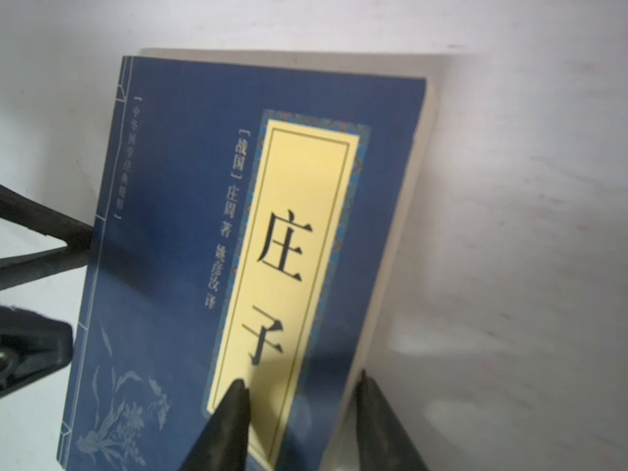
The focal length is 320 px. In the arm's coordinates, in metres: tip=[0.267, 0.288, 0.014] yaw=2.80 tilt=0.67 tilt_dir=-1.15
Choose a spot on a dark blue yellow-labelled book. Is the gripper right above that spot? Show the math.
Dark blue yellow-labelled book: pixel (263, 162)
Going straight down, the gripper lands at: (294, 398)
Error right in the image ≈ -0.007 m
Error up in the image ≈ 0.064 m
Image right, in the arm's axes = (cos(yaw), sin(yaw)) = (cos(2.80), sin(2.80)) = (-0.942, 0.335)
Image up, in the arm's axes = (-sin(yaw), cos(yaw)) = (-0.335, -0.942)
Move = error right × image right + error up × image up = -0.007 × (-0.942, 0.335) + 0.064 × (-0.335, -0.942) = (-0.015, -0.063) m
Goal = tip + move = (0.267, 0.288) + (-0.015, -0.063) = (0.252, 0.225) m
Length of the move = √((-0.015)² + (-0.063)²) = 0.065 m
Lined up (within 0.02 m)? 0.065 ≥ 0.02, so no
